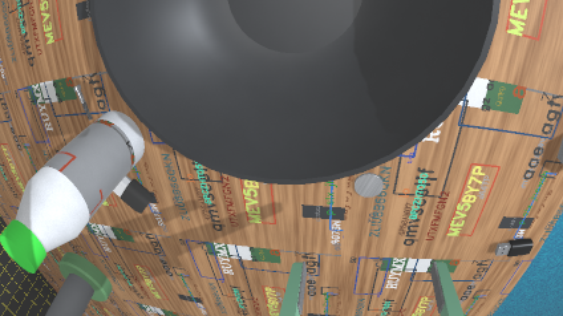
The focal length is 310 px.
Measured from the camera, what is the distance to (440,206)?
20.9 centimetres

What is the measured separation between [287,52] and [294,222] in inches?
5.25

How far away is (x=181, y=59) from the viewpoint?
0.164m

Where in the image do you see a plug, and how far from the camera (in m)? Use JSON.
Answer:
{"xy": [133, 194], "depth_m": 0.246}

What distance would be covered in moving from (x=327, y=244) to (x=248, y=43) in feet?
0.557

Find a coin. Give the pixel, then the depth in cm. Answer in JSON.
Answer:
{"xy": [368, 185], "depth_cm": 21.0}

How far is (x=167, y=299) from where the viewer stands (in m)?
0.369

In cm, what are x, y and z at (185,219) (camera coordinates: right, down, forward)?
(-8.7, 5.3, 27.0)

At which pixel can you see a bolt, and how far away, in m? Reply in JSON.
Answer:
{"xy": [82, 101], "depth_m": 0.217}

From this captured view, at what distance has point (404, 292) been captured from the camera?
27.3cm

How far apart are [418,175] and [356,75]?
0.289ft

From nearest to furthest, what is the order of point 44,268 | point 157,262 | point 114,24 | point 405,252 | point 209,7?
point 114,24 < point 209,7 < point 405,252 < point 157,262 < point 44,268

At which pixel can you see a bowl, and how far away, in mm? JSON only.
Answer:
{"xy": [294, 49], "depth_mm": 169}

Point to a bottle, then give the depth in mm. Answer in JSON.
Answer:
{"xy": [72, 189], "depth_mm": 161}

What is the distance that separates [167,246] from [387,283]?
221 millimetres

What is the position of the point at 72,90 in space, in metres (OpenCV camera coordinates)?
(-0.175, -0.058, 0.220)

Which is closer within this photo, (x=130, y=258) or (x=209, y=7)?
(x=209, y=7)

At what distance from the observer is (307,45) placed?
0.167 meters

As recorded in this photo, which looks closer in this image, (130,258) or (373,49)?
(373,49)

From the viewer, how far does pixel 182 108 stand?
0.533 feet

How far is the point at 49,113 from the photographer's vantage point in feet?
0.780

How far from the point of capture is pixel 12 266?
1.288 ft

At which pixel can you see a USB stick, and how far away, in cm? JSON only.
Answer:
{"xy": [514, 247], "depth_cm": 20.4}
